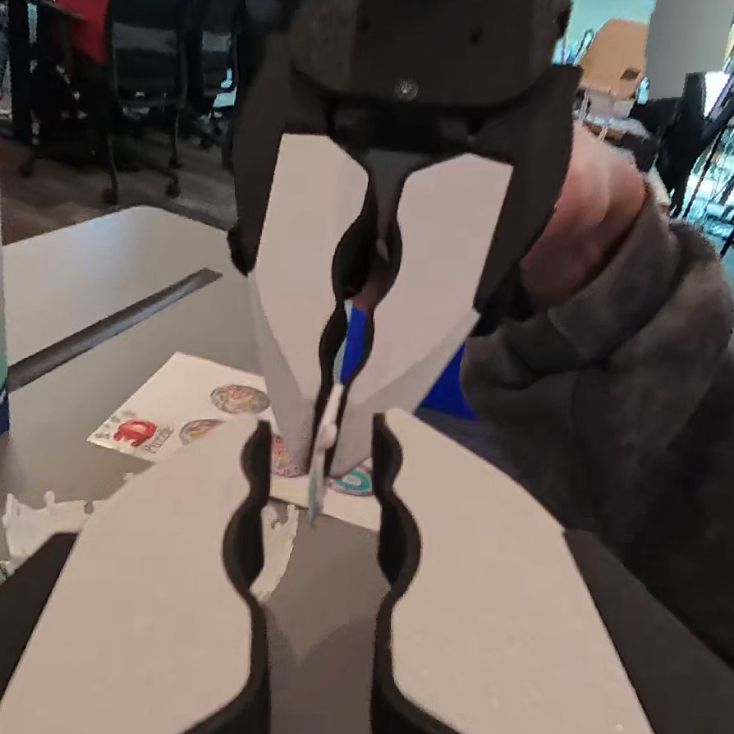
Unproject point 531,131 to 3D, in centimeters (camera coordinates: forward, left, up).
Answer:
(18.9, -4.3, 5.9)

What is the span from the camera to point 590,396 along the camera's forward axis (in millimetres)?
353

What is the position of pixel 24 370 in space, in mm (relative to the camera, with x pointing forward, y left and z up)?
(465, 246, -7)

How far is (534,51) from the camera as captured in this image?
0.627 feet

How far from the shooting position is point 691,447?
377mm

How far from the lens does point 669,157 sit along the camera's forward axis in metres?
3.118

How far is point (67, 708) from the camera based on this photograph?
63mm

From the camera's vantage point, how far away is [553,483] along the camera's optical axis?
40.0 cm

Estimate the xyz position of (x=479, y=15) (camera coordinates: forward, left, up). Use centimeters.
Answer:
(19.7, -2.9, 9.1)

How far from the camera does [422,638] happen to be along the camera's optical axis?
7.4 cm

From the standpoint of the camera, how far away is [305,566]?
0.361 m

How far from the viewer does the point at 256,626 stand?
2.94 inches
